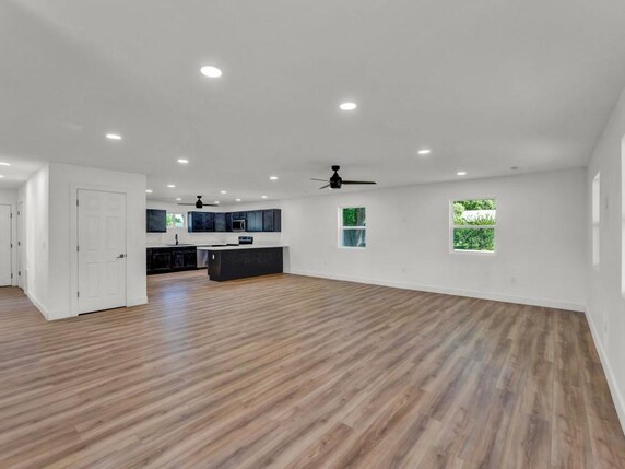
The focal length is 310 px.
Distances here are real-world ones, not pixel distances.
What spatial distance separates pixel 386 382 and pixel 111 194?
5.18 m

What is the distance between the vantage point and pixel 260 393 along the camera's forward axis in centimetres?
260

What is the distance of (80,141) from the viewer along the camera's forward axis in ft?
11.8

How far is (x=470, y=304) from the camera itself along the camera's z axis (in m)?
5.81

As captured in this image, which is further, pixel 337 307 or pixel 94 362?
pixel 337 307

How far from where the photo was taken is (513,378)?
9.68ft

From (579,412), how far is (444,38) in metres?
2.82

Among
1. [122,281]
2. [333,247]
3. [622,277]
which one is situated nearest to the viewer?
[622,277]

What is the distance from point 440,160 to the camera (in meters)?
4.70

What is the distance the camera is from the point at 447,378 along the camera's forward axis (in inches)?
115

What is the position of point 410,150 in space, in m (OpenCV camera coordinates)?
(1.27, -1.10, 4.14)

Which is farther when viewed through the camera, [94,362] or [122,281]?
[122,281]

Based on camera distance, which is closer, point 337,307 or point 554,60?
point 554,60

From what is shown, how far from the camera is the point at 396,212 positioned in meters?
7.53

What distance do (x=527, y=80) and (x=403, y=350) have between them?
109 inches

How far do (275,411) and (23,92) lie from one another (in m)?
3.09

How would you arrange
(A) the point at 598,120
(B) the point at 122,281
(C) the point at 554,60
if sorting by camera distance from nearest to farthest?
(C) the point at 554,60, (A) the point at 598,120, (B) the point at 122,281

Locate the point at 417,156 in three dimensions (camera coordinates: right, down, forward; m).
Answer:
(1.49, -1.10, 4.51)

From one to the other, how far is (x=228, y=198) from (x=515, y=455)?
9.30m

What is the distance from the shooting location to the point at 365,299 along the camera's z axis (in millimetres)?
6229

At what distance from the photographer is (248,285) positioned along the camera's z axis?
768cm

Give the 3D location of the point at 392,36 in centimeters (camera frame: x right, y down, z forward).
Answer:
(43, -106, 170)

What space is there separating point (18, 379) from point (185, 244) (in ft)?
28.6
